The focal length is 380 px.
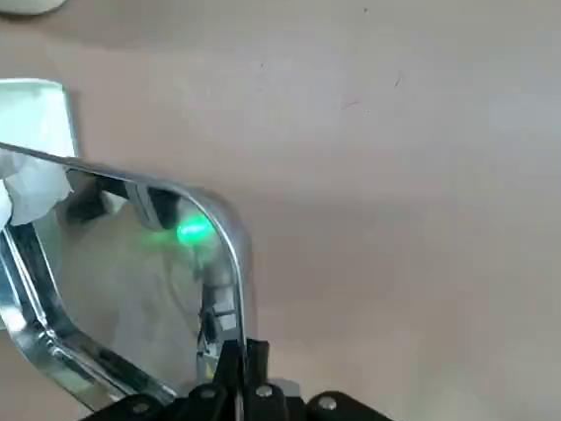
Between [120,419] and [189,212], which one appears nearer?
[120,419]

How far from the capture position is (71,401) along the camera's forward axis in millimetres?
434

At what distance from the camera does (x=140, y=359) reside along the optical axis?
25.4cm

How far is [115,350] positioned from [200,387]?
183 mm

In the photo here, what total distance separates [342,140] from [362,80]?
0.081 m

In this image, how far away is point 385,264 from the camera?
56.6 centimetres

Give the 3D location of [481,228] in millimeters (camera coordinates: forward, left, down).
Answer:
(624, -324, 30)

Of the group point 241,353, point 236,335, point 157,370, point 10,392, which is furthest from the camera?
point 10,392

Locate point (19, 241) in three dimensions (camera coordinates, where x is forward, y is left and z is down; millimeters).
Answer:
(257, 181, 22)

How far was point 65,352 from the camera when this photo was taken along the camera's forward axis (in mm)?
260

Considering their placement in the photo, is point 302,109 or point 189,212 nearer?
point 189,212

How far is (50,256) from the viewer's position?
25.8 cm

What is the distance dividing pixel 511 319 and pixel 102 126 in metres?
0.732

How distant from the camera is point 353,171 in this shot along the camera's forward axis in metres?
0.517

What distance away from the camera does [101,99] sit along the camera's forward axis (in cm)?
39.3

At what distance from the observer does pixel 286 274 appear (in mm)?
509

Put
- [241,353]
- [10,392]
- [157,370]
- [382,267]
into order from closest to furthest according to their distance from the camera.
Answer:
[241,353] → [157,370] → [10,392] → [382,267]

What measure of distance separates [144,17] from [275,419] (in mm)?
417

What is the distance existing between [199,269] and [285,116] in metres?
0.294

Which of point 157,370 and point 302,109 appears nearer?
point 157,370

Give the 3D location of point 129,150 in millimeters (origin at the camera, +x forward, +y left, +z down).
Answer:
(411, 163, -65)

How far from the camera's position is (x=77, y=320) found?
0.266 meters

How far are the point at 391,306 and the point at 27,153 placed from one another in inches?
20.45
